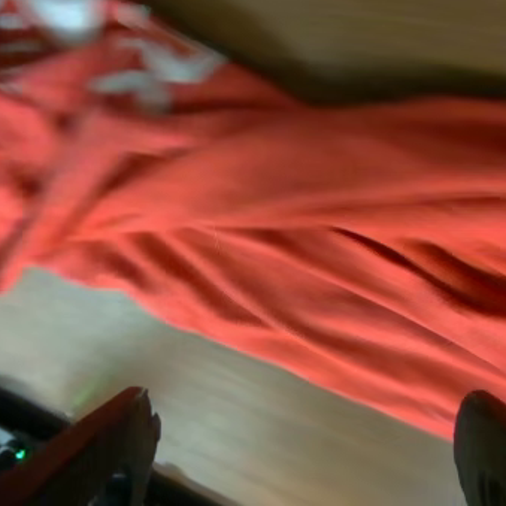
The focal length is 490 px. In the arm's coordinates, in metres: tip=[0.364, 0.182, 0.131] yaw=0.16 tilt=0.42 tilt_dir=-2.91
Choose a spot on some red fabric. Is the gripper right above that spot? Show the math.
Red fabric: pixel (433, 247)
Where the gripper would land: (429, 202)
Gap right in the picture: about 0.003 m
Gap up in the picture: about -0.025 m
Picture right, in the arm's axes = (cos(yaw), sin(yaw)) = (cos(0.16), sin(0.16)) = (0.987, 0.159)
Picture up, in the arm's axes = (-sin(yaw), cos(yaw)) = (-0.159, 0.987)
Move = gap right * picture right + gap up * picture up = 0.003 * (0.987, 0.159) + (-0.025) * (-0.159, 0.987) = (0.007, -0.024) m
New position = tip + move = (0.364, 0.182) + (0.007, -0.024) = (0.371, 0.158) m
Distance to move = sqrt(0.007^2 + (-0.024)^2) = 0.025 m
Lined up (within 0.02 m)? 0.025 >= 0.02, so no
